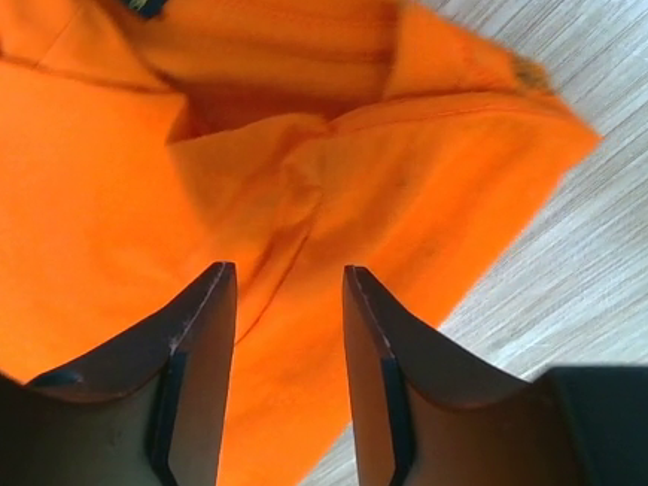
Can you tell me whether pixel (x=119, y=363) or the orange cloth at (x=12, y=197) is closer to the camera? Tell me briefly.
The nearer one is pixel (x=119, y=363).
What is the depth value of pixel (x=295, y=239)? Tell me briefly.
Roughly 179 millimeters.
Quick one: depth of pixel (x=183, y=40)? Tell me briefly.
About 168 millimeters.
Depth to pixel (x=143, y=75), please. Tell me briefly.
173 millimeters from the camera.
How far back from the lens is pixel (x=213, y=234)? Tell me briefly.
Around 184 millimeters.
